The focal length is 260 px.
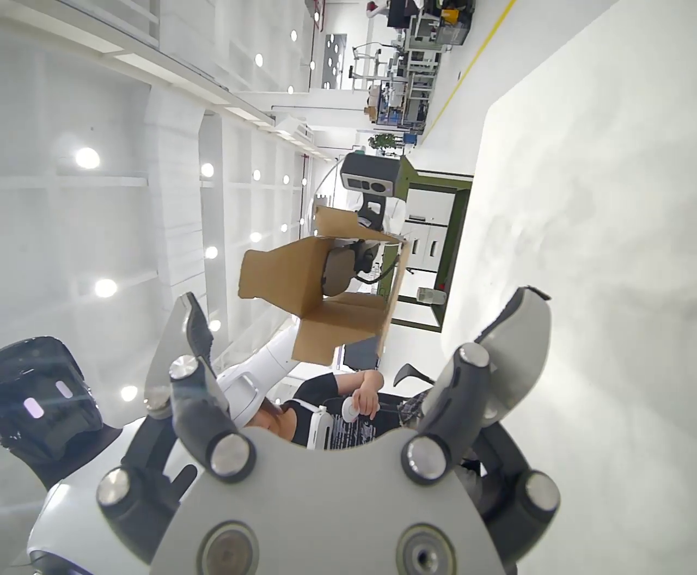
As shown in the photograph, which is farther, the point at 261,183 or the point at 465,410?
the point at 261,183

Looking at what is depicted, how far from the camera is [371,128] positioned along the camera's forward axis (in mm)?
5479

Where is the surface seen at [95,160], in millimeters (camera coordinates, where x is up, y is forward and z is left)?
(1617, 3209, 3183)

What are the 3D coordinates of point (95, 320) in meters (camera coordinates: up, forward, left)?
(-0.516, 3.401, 3.283)

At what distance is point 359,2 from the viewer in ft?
17.141

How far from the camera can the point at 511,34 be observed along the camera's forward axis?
169.1 centimetres

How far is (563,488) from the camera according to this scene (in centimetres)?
22.4

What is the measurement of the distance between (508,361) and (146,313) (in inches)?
197.14

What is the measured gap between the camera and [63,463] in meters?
0.392

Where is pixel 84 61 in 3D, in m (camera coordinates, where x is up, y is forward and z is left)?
(2.801, 2.864, 3.176)

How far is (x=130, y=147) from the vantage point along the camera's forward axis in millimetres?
3591

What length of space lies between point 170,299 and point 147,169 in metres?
2.046

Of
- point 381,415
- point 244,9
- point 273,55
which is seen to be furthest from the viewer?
point 273,55

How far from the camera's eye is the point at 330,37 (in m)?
5.759

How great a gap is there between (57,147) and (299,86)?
5.263 m

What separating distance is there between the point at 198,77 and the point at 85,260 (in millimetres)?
3073

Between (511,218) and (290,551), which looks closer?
(290,551)

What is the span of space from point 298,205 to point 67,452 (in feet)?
24.861

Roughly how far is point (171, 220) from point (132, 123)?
4.768 feet

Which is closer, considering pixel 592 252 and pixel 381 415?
pixel 592 252

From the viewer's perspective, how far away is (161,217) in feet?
12.941

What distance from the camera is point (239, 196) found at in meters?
5.304

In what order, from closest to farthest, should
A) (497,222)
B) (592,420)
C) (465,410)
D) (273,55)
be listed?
(465,410), (592,420), (497,222), (273,55)
